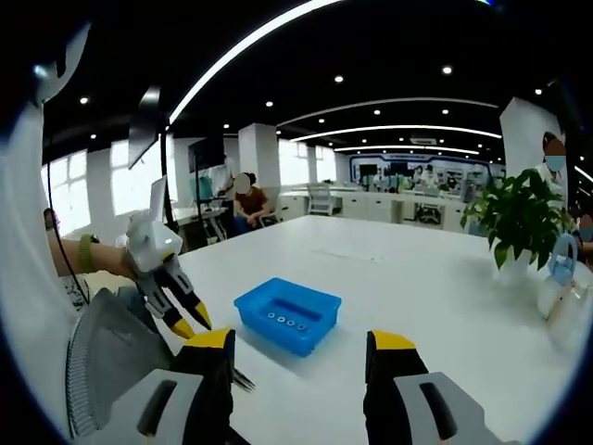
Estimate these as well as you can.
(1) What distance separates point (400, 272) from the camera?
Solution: Estimated at 50.6 cm.
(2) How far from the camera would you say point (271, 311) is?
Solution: About 38.4 cm from the camera.
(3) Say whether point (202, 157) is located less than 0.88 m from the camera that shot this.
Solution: No
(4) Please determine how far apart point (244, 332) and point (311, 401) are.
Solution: Roughly 18.6 cm in a straight line.
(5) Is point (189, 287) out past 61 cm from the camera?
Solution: No
